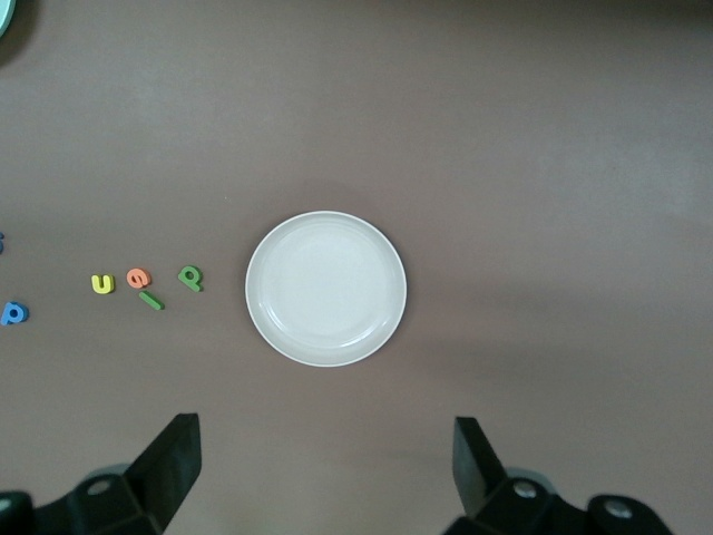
Seen from the camera, point (205, 340) lies at a depth of 0.571 metres.
Of point (439, 240) and point (456, 436), the one farther from the camera is point (439, 240).
The depth of point (206, 21) is 0.494 metres.
The range from the camera to point (204, 174) is 0.527 metres.
From the viewpoint of this photo, point (245, 278) is 0.554 metres away.
